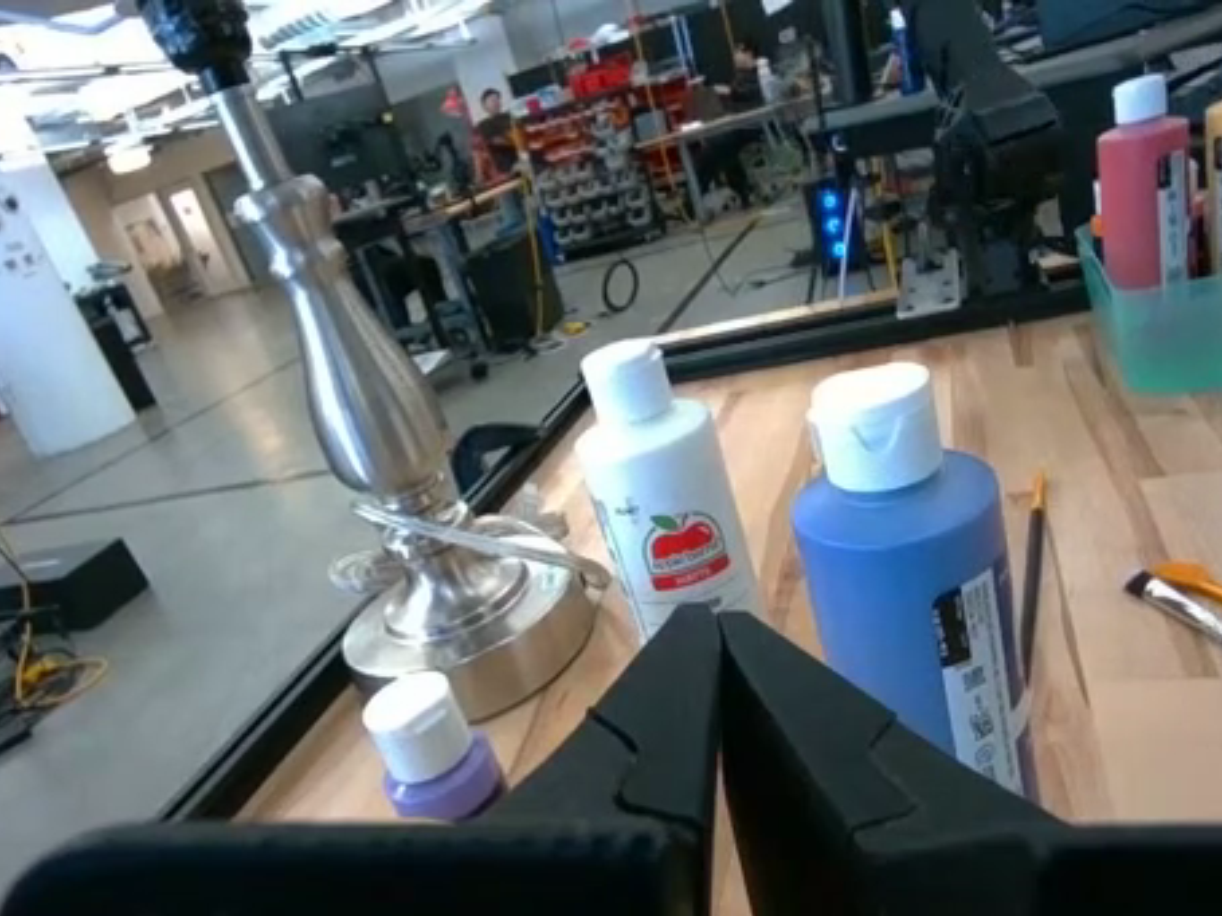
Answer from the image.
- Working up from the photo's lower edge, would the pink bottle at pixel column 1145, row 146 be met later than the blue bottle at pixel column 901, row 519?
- yes
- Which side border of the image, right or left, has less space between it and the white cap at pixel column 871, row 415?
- right
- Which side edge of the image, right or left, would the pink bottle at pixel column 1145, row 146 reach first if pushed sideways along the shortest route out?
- right
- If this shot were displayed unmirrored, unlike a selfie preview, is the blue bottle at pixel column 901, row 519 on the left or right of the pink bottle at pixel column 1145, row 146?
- left
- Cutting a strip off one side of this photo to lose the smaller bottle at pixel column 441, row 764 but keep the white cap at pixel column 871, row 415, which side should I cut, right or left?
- left
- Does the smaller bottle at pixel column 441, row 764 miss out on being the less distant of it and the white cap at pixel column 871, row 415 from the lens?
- yes
